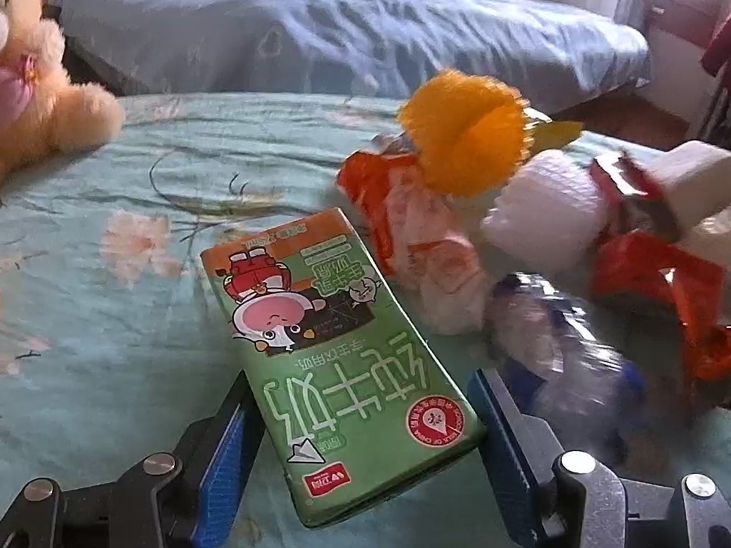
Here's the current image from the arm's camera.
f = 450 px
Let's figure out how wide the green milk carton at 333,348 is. Looks like 4.4 cm.
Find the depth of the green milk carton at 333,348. Roughly 11.4 cm from the viewpoint.
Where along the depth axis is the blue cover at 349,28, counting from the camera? Approximately 56.5 cm.
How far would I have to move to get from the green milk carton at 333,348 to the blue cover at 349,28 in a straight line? About 57.7 cm apart.
